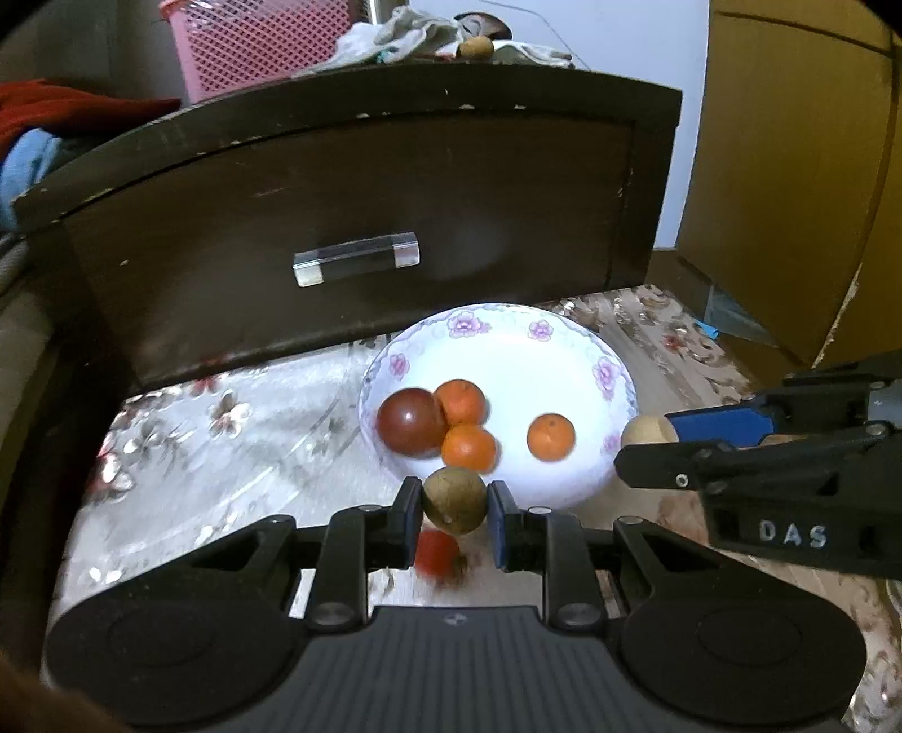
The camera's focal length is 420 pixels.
1. If a fog effect that thickens with distance were added to this image, which of the brownish-green round fruit at (454,500) or the dark red tomato at (410,422) would stay more clearly visible?
(a) the brownish-green round fruit (b) the dark red tomato
a
2. Would it be accurate to say the brownish-green round fruit at (454,500) is farther from the camera than the dark red tomato at (410,422)?
(a) yes (b) no
b
